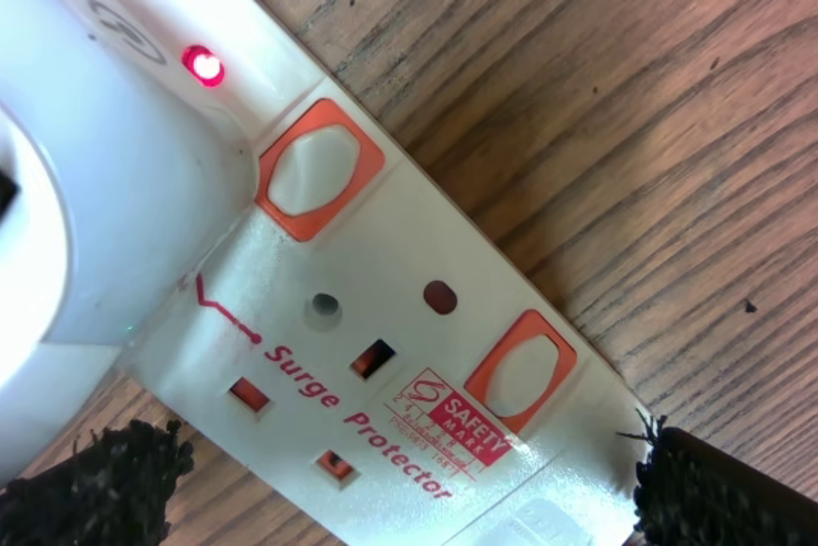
Operator: What lateral offset separates the white plug from the gripper's fingertips?
Robot: 3.6 cm to the left
Operator: With a tolerance of 3.7 cm, is the gripper pointed at the socket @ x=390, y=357? (Y/N)
Robot: Y
Operator: Follow the gripper's pointing line: does it get within 3 cm of the orange switch? (Y/N)
Robot: N
Operator: Find how much the white plug is above or below the end effector axis, per the wrist camera.
Robot: 5.5 cm up
Operator: How far should I advance the hand so its fingertips are level with the orange switch?
Robot: 1.0 cm
